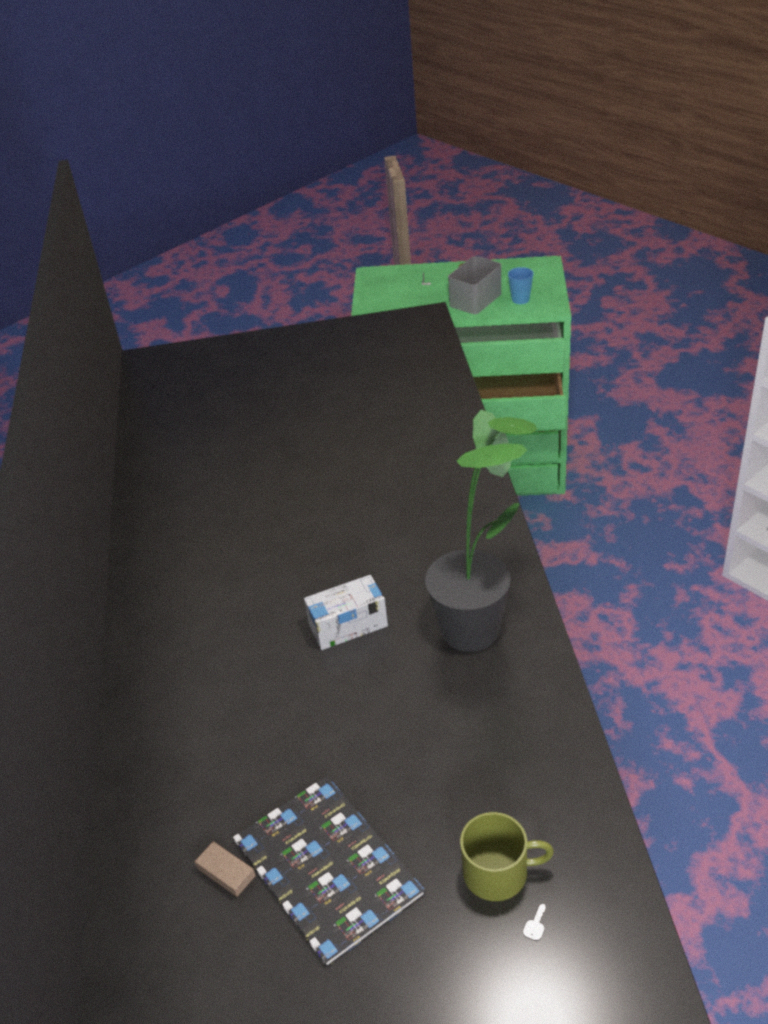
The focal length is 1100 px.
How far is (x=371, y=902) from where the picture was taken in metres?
1.529

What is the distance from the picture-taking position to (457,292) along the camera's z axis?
2.817m

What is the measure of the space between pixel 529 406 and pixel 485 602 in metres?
1.097

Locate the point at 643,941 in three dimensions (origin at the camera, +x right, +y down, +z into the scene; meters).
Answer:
(0.345, 0.571, 1.465)

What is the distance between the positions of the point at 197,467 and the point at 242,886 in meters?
0.989

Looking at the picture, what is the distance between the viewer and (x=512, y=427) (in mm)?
1640

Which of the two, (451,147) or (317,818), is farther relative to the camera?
(451,147)

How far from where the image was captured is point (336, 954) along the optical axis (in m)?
1.477

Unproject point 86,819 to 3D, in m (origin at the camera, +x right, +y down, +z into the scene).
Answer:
(-0.445, 0.460, 1.650)

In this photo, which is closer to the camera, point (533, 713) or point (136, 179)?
point (533, 713)

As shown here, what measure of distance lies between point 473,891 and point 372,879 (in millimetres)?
143

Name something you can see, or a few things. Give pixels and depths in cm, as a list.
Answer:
- book (328, 869): 157.2 cm
- key (535, 926): 149.0 cm

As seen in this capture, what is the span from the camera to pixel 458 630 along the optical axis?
1.822 m

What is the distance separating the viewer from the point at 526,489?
3.157 meters

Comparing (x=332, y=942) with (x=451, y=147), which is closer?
(x=332, y=942)

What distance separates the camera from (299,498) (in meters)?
2.205

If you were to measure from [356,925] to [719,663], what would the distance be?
1.455 meters

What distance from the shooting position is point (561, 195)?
4.571 metres
